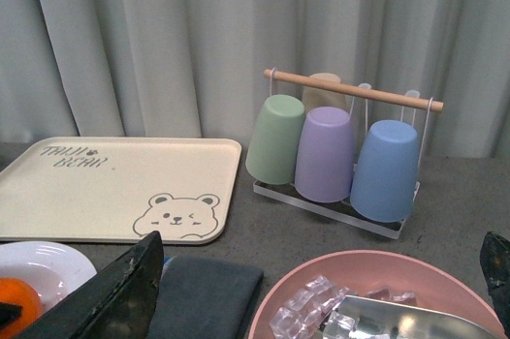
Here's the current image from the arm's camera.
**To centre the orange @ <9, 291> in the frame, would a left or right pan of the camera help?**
left

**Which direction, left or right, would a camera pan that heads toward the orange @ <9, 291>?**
left

